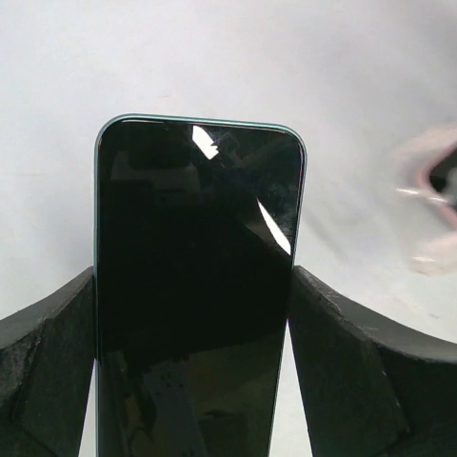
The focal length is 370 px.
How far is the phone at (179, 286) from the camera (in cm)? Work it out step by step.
True size ≈ 6.8 cm
Opposite edges: (96, 286), (288, 286)
Size in pixels = 288 - 96 = 192 px
Depth = focal length * true size / size in pixels = 370 * 6.8 / 192 = 13.1 cm
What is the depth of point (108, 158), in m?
0.119
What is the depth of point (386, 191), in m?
0.283
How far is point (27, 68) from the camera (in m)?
0.335
